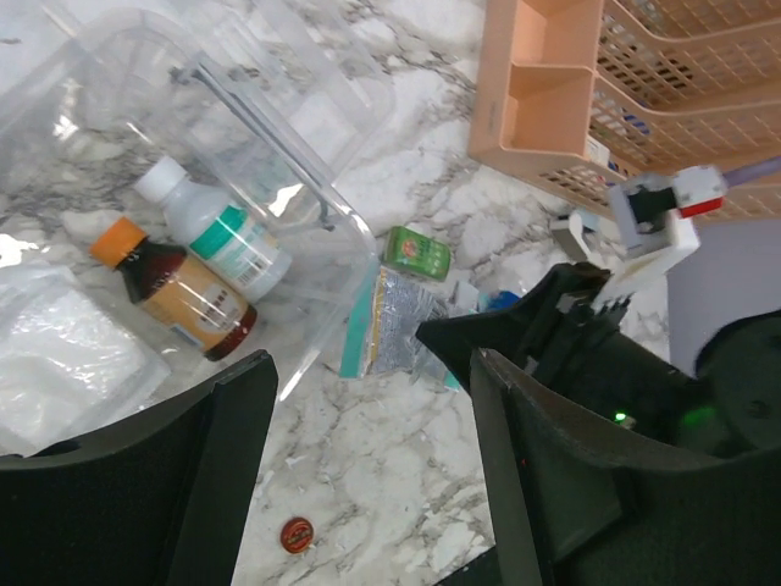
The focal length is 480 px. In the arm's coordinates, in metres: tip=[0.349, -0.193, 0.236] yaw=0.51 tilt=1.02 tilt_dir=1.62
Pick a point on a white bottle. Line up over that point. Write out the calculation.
White bottle: at (204, 219)
Spot straight below the gripper: (213, 328)
Offset right in the picture ≈ -0.005 m
Offset up in the picture ≈ 0.066 m
Picture right, in the arm's axes = (cos(yaw), sin(yaw)) = (cos(0.51), sin(0.51)) = (0.873, 0.488)
Picture up, in the arm's axes = (-sin(yaw), cos(yaw)) = (-0.488, 0.873)
Move = offset right × picture right + offset up × picture up = -0.005 × (0.873, 0.488) + 0.066 × (-0.488, 0.873) = (-0.037, 0.055) m
Target = tip + move = (0.349, -0.193) + (-0.037, 0.055) = (0.312, -0.138) m
Distance to move = √((-0.037)² + 0.055²) = 0.066 m
Lined up before the move (within 0.02 m)? 0.066 ≥ 0.02, so no
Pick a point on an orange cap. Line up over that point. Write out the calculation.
Orange cap: at (123, 237)
Spot straight below the gripper: (213, 328)
Offset right in the picture ≈ -0.047 m
Offset up in the picture ≈ 0.054 m
Picture right, in the arm's axes = (cos(yaw), sin(yaw)) = (cos(0.51), sin(0.51)) = (0.873, 0.488)
Picture up, in the arm's axes = (-sin(yaw), cos(yaw)) = (-0.488, 0.873)
Move = offset right × picture right + offset up × picture up = -0.047 × (0.873, 0.488) + 0.054 × (-0.488, 0.873) = (-0.067, 0.024) m
Target = tip + move = (0.349, -0.193) + (-0.067, 0.024) = (0.282, -0.169) m
Distance to move = √((-0.067)² + 0.024²) = 0.071 m
Lined up before the move (within 0.02 m)? 0.071 ≥ 0.02, so no
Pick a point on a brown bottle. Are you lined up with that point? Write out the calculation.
Brown bottle: at (169, 283)
Spot straight below the gripper: (213, 328)
Offset right in the picture ≈ -0.025 m
Offset up in the picture ≈ 0.028 m
Picture right, in the arm's axes = (cos(yaw), sin(yaw)) = (cos(0.51), sin(0.51)) = (0.873, 0.488)
Picture up, in the arm's axes = (-sin(yaw), cos(yaw)) = (-0.488, 0.873)
Move = offset right × picture right + offset up × picture up = -0.025 × (0.873, 0.488) + 0.028 × (-0.488, 0.873) = (-0.035, 0.012) m
Target = tip + move = (0.349, -0.193) + (-0.035, 0.012) = (0.314, -0.181) m
Distance to move = √((-0.035)² + 0.012²) = 0.037 m
Lined up (within 0.02 m)? 0.037 ≥ 0.02, so no
